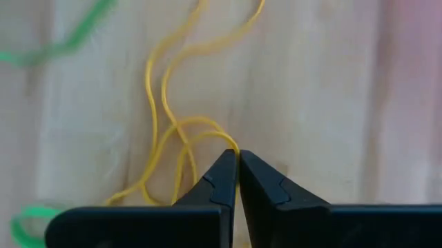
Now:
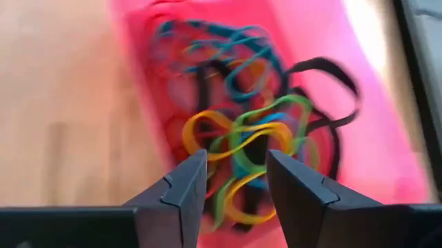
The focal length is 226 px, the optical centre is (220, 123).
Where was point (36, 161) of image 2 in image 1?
out of view
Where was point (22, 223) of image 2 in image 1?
on the gripper
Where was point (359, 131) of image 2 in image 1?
out of view
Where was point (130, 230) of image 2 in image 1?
on the gripper
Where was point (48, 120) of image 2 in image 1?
out of view
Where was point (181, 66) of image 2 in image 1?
out of view
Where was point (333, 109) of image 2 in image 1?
out of view
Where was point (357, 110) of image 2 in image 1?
out of view
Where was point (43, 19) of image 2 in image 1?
out of view
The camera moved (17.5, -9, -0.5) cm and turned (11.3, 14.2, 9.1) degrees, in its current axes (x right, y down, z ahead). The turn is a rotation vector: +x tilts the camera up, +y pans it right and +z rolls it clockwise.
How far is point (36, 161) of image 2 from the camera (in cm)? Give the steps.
Same point in image 1: out of view, so can't triangulate
Estimated depth ≈ 16.1 cm
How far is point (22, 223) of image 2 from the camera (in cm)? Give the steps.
Same point in image 1: it moves with the camera, so can't triangulate
Estimated depth ≈ 3.4 cm
